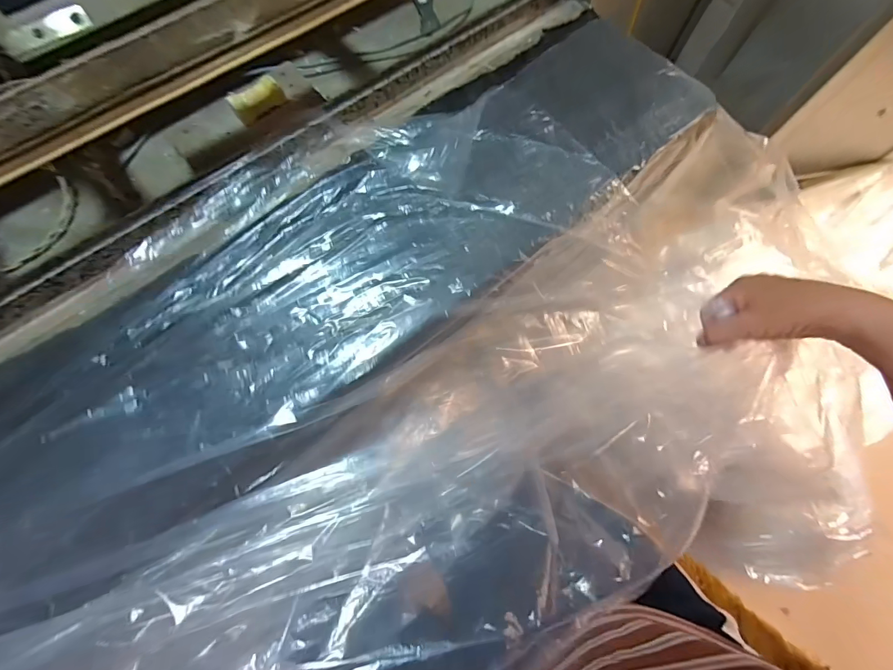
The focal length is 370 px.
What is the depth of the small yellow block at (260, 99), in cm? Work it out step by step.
Edges: (234, 113), (279, 84)
True size ~ 5.2 cm
Size in the image = sqrt((279 - 234)**2 + (113 - 84)**2) = 54 px
Distance from the camera = focal length * true size / size in the image = 370 * 5.2 / 54 = 35.6 cm
